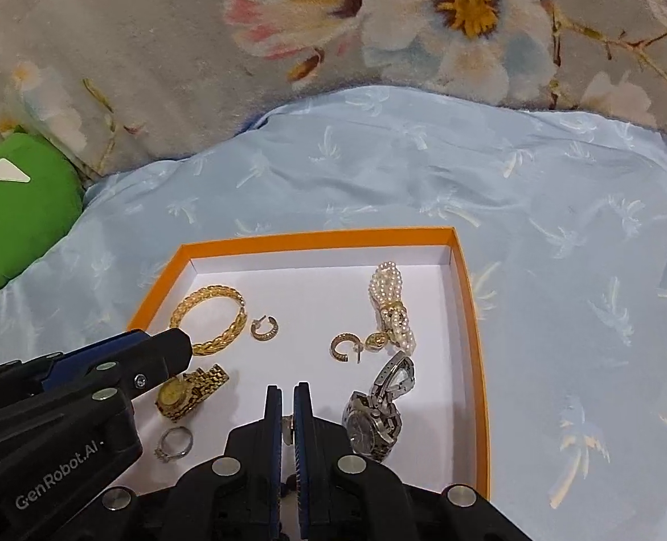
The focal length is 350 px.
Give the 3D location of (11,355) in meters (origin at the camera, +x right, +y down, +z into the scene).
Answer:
(-0.323, 0.077, 0.238)

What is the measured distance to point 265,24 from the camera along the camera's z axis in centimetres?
31.3

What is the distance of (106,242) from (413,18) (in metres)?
0.409

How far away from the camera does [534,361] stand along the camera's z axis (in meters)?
0.171

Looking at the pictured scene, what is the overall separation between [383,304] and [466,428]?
90mm

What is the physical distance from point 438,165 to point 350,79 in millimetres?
164

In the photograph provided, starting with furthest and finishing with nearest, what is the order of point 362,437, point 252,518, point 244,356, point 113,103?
point 113,103 → point 244,356 → point 362,437 → point 252,518

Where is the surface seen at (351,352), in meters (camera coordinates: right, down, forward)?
(0.011, 0.047, 0.197)

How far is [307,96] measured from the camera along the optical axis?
1.277 ft

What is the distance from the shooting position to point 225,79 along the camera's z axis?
0.376 meters

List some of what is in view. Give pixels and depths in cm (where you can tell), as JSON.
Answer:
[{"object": "ring", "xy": [165, 450]}, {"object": "silver watch", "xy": [369, 422], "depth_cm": 14.5}, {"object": "orange-rimmed white tray", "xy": [315, 239], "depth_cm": 24.3}, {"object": "gold watch", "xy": [187, 390], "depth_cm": 17.7}]

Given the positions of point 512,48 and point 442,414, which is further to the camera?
point 512,48

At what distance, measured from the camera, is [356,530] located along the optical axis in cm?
6.0

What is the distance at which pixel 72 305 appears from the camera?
0.910ft

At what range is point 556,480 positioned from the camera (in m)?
0.119

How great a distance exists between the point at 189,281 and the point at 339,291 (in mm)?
121

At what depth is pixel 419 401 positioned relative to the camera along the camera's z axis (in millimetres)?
167

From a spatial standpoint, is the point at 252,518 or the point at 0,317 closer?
the point at 252,518
